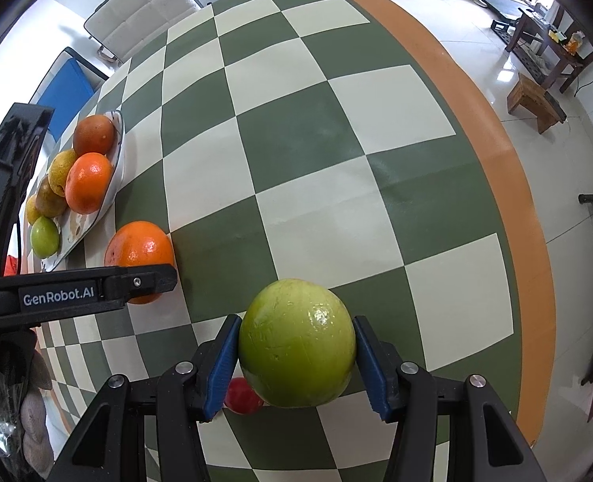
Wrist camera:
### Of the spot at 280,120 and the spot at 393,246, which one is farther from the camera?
the spot at 280,120

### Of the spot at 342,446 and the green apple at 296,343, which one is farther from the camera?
the spot at 342,446

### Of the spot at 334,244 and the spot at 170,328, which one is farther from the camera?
the spot at 170,328

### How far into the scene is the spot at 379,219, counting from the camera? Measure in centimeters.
14.1cm

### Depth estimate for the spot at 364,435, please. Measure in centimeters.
12.5cm

